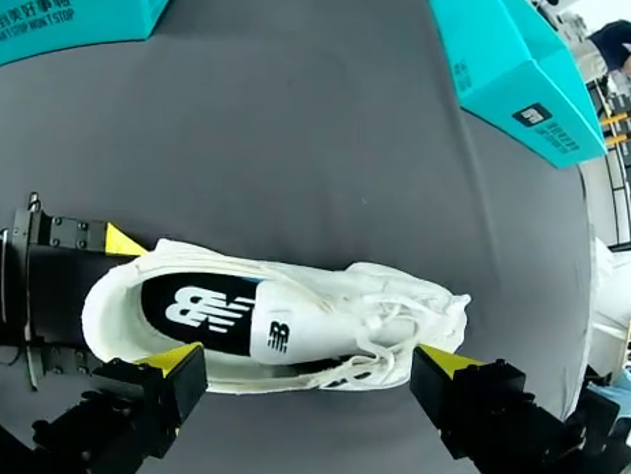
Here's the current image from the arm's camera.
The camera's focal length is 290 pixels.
How much farther away does pixel (519,356) sit than pixel (418,266)? Round it.
=> 6cm
Can you tell how far pixel (419,270) is from the camera? Round it.
=> 29cm
I'd like the distance from the camera to the insole seen at (211,311). Round it.
=> 18cm
